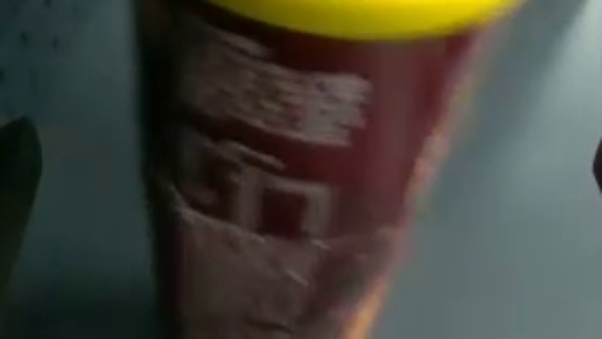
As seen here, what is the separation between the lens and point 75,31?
37.9 centimetres

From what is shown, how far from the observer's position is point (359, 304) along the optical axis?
0.176m

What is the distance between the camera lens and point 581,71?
40.1cm

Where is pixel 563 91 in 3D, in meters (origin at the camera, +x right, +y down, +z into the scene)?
(0.138, -0.040, 0.389)

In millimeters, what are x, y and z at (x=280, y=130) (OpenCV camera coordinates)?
(-4, -6, 118)

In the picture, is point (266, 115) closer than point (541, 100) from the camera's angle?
Yes

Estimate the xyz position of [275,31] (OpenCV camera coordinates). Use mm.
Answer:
(-4, -19, 103)

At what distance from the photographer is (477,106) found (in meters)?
0.377

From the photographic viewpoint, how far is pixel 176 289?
0.571 feet

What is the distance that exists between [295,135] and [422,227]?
0.708 ft

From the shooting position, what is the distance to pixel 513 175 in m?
0.349

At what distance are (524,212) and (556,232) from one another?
0.054 feet

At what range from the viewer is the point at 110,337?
0.280 m

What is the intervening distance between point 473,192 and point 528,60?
10.4 cm

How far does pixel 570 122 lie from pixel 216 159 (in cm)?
29.0

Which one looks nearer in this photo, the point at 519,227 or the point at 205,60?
the point at 205,60

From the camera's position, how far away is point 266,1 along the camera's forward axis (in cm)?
9.9

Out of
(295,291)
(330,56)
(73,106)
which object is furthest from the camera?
(73,106)

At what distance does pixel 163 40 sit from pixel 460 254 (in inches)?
9.05

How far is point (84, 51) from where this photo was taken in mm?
381

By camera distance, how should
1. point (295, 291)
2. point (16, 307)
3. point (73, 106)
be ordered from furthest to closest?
point (73, 106) → point (16, 307) → point (295, 291)

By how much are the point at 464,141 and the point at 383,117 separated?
251 mm

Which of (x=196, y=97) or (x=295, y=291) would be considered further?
(x=295, y=291)
